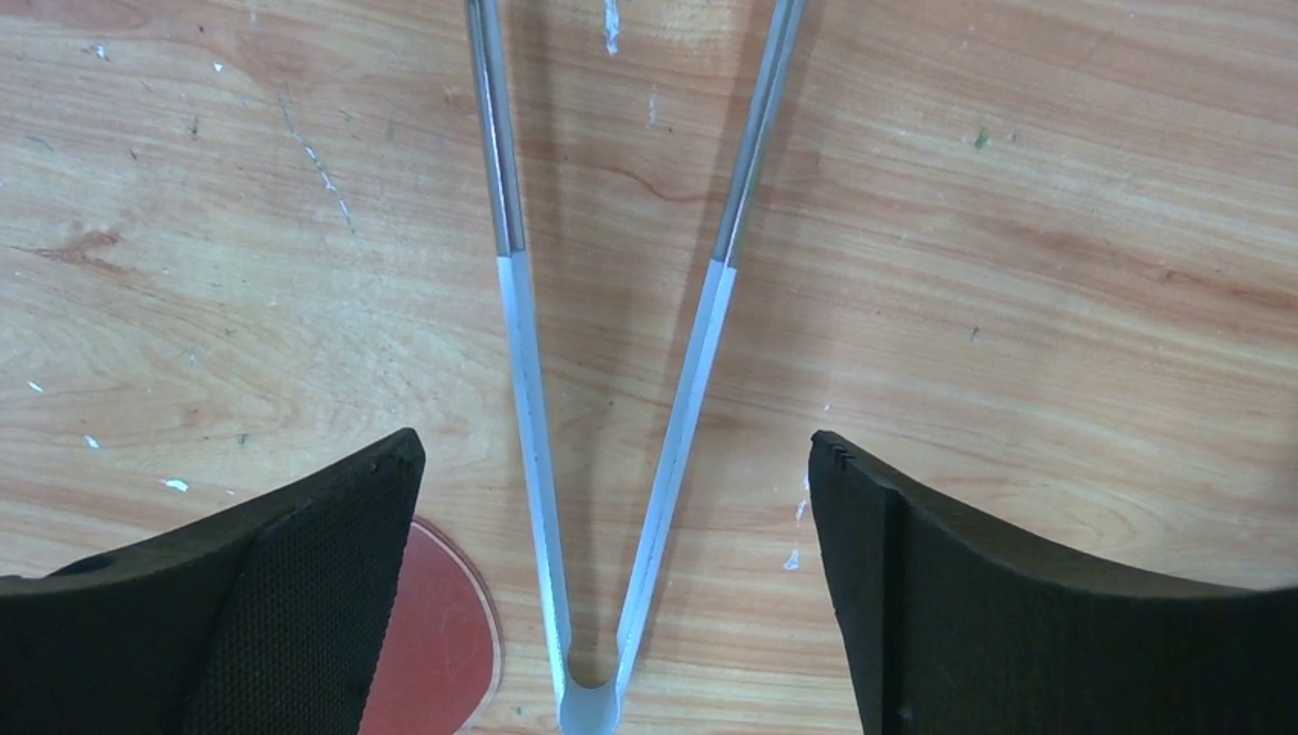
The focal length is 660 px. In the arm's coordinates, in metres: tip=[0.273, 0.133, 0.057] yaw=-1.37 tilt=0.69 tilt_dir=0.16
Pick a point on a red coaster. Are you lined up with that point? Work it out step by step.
Red coaster: pixel (440, 659)
Where the gripper would land if lowered vertically: (617, 402)
Error right in the picture: about -0.057 m
Error up in the picture: about -0.084 m
Picture right, in the arm's axes = (cos(yaw), sin(yaw)) = (cos(-1.37), sin(-1.37)) = (0.199, -0.980)
Picture up, in the arm's axes = (-sin(yaw), cos(yaw)) = (0.980, 0.199)
Move = error right * picture right + error up * picture up = -0.057 * (0.199, -0.980) + (-0.084) * (0.980, 0.199) = (-0.094, 0.039) m
Target = tip + move = (0.273, 0.133) + (-0.094, 0.039) = (0.179, 0.172) m
Distance to move = sqrt((-0.094)^2 + 0.039^2) = 0.102 m
Lined up (within 0.02 m)? 0.102 >= 0.02, so no
